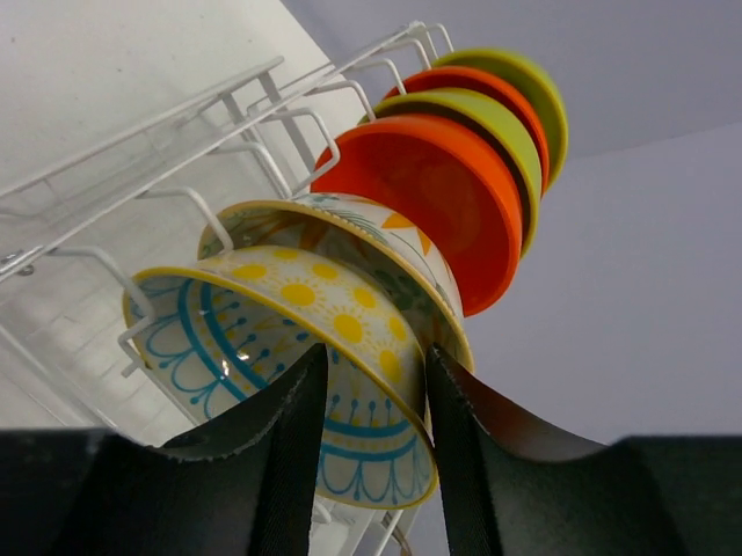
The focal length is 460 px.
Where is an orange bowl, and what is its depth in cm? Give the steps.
Location: (421, 165)
Endpoints: (353, 128), (517, 262)
Span in the image = sqrt((517 - 353)^2 + (262 - 128)^2) = 212 px
Actual span: about 9.5 cm
Depth = focal length * actual span / span in the image = 460 * 9.5 / 212 = 20.6 cm
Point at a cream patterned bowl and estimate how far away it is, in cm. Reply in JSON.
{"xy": [240, 315], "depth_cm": 19.2}
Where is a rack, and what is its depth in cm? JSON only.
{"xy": [42, 232], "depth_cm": 33.9}
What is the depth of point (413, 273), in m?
0.137
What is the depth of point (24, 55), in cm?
33.7
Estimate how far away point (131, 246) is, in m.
0.389
